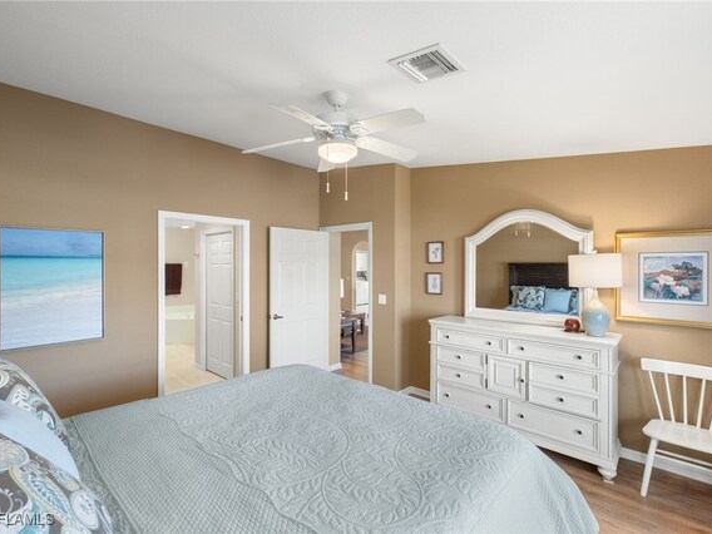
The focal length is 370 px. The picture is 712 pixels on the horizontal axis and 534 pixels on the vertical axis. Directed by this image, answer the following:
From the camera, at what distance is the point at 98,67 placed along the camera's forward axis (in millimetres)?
2151

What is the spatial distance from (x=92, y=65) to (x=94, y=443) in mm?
1989

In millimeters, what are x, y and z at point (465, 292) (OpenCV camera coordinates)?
(1140, 266, 3788)

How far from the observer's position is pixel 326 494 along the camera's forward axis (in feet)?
4.00

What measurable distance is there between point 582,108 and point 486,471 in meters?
2.27

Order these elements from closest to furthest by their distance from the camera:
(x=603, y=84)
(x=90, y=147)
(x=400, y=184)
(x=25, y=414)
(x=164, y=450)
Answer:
(x=25, y=414), (x=164, y=450), (x=603, y=84), (x=90, y=147), (x=400, y=184)

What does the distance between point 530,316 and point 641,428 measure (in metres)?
1.18

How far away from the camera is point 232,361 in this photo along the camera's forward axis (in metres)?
4.37

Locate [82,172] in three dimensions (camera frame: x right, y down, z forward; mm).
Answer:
(-2004, -695, 2794)

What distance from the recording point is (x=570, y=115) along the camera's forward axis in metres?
2.46

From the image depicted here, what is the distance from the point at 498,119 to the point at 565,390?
2080 millimetres

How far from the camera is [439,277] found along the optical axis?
4005 millimetres

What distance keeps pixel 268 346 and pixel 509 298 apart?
2538 mm

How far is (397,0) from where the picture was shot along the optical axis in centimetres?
149

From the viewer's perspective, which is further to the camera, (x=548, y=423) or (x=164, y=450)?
(x=548, y=423)

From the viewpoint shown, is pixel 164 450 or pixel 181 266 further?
pixel 181 266

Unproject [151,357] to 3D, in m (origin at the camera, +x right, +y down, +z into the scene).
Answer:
(-1.70, 0.76, 3.15)

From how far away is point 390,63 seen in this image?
6.26 feet

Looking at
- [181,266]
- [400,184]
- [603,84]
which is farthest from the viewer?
[181,266]

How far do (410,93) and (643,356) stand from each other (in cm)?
276

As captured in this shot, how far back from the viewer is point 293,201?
4.34 m

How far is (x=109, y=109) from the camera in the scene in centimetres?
282

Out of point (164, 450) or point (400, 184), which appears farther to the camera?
point (400, 184)
